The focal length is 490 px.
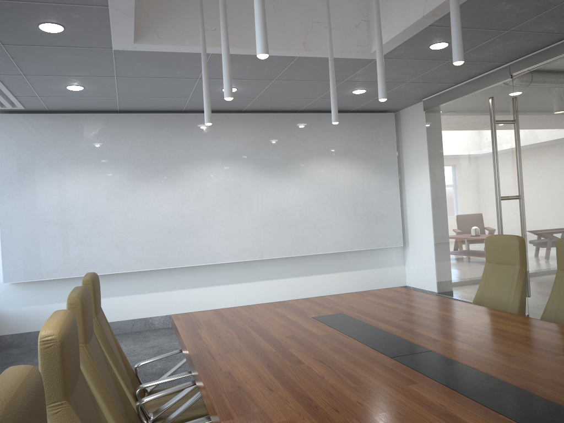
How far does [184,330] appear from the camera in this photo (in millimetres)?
3675

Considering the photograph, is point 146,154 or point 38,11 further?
point 146,154

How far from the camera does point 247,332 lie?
3476 millimetres

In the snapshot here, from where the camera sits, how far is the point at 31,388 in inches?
42.3

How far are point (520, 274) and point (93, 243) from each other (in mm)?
5901

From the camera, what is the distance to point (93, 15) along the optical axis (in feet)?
13.5

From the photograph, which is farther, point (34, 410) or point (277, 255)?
point (277, 255)

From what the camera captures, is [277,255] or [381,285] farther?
[381,285]

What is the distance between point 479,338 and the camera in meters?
2.95

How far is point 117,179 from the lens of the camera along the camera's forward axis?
757 centimetres

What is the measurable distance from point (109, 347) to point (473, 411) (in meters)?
2.22

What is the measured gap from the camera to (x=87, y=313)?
245 centimetres

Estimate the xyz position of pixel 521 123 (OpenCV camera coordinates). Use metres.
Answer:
(3.10, -1.15, 6.33)

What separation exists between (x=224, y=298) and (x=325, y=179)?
2.70 metres

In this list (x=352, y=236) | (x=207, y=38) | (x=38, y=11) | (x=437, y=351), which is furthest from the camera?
(x=352, y=236)

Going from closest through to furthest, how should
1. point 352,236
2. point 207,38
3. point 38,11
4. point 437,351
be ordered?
point 437,351
point 38,11
point 207,38
point 352,236

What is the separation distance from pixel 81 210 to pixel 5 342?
7.29 ft

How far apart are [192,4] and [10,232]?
175 inches

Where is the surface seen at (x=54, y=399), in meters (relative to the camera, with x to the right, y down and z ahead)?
(-0.75, 0.62, 1.62)

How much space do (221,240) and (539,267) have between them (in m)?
4.65

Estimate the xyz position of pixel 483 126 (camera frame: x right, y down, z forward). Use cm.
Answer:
(289, -122, 699)

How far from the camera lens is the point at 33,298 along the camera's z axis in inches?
290

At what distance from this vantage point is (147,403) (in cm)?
352
